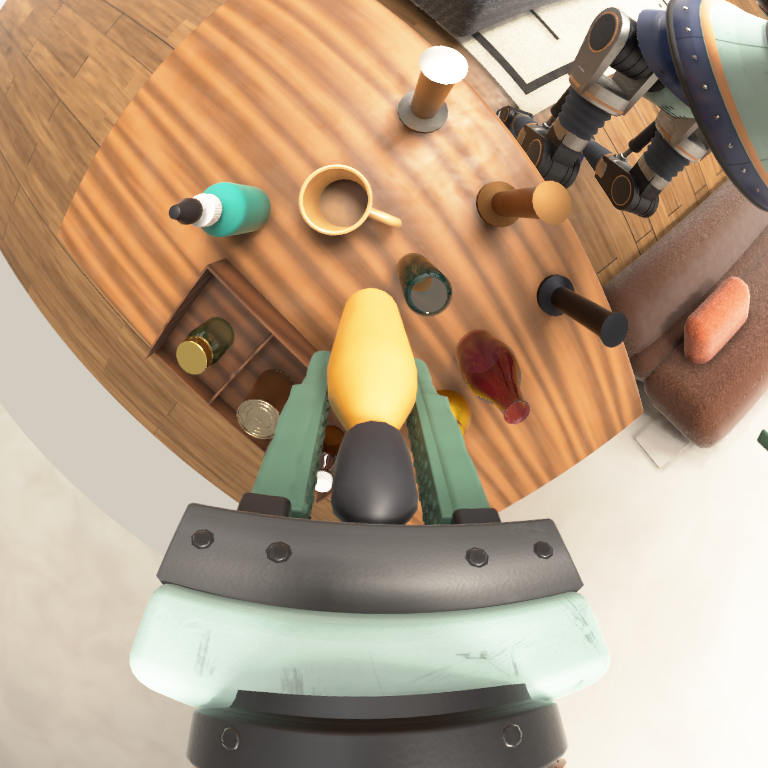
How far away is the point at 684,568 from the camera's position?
60.8cm

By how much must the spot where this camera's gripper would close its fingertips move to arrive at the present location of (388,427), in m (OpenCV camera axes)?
(0.009, 0.019, -0.083)

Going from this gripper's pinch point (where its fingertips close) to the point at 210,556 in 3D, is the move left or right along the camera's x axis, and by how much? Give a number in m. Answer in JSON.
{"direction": "left", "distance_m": 0.023}

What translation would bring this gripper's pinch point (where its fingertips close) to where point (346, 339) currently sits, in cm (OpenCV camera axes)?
(-0.6, -1.0, -4.3)

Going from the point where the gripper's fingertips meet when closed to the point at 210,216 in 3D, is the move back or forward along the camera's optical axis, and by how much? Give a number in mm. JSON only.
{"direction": "forward", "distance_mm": 75}

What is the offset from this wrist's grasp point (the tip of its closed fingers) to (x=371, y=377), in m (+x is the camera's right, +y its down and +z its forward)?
(0.004, 0.005, -0.065)

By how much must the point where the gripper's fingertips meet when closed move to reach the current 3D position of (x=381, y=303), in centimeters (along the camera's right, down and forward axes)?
(0.7, -3.5, 0.1)

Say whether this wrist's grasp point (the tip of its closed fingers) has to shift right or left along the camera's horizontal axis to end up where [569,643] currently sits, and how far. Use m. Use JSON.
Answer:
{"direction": "right", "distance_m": 0.039}

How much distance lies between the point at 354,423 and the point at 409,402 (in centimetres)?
2.4

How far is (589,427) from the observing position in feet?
1.725

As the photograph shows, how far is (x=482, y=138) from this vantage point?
31.3cm

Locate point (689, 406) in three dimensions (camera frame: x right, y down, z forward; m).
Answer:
(1.018, 0.075, 0.763)

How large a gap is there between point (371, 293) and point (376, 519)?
0.487 ft

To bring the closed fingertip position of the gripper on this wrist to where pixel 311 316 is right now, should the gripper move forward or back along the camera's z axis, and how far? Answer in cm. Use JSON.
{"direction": "forward", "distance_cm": 25.8}

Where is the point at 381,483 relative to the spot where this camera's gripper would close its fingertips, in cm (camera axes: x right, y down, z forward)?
(0.7, 2.8, -10.2)

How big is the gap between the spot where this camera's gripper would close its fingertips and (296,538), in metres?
0.119

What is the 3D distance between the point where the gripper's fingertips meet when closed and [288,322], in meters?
0.294

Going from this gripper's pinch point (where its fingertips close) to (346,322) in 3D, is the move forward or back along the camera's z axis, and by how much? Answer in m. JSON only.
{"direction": "back", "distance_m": 0.019}

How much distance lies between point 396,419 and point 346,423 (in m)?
0.015

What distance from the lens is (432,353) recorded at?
454 millimetres
